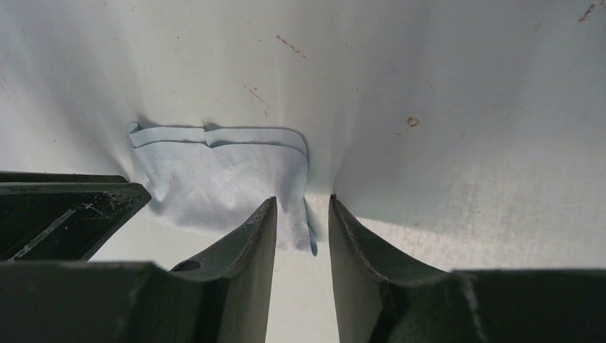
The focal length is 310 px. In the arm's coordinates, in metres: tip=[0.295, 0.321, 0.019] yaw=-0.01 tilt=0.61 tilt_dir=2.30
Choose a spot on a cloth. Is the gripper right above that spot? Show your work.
Cloth: pixel (215, 171)
Where the gripper would land: (309, 198)
Error right in the image: about -0.058 m
Error up in the image: about 0.004 m
Image right, in the arm's axes = (cos(yaw), sin(yaw)) = (cos(-0.01), sin(-0.01)) = (1.000, -0.010)
Image up, in the arm's axes = (-sin(yaw), cos(yaw)) = (0.010, 1.000)
Move = error right * image right + error up * image up = -0.058 * (1.000, -0.010) + 0.004 * (0.010, 1.000) = (-0.058, 0.005) m
Target = tip + move = (0.295, 0.321) + (-0.058, 0.005) = (0.237, 0.326) m
Length of the move = sqrt((-0.058)^2 + 0.005^2) = 0.058 m
Lined up (within 0.02 m)? 0.058 >= 0.02, so no
